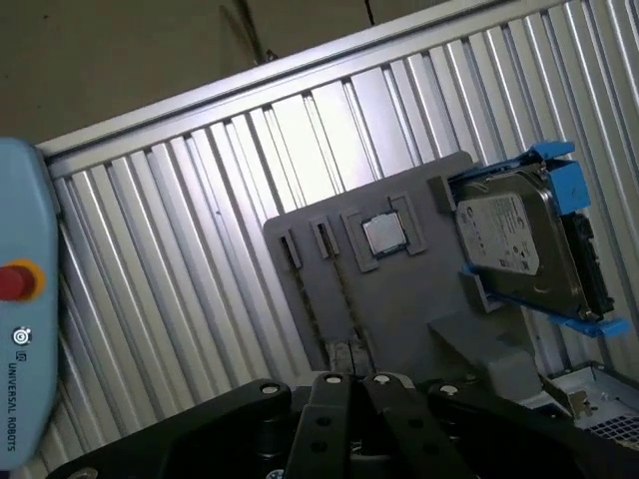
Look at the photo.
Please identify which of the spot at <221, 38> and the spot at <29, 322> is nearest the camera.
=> The spot at <29, 322> is closer.
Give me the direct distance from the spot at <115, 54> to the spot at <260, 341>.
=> Close to 43.8 in.
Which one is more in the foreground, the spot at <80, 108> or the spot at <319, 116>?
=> The closer one is the spot at <319, 116>.
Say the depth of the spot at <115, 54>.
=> 44.1 in, roughly.
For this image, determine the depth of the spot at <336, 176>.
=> Looks like 14.7 in.
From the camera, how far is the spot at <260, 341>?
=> 15.0 in.
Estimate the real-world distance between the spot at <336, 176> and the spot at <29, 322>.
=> Straight line: 12.0 in.
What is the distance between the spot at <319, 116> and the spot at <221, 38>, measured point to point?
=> About 36.4 in, straight-line.
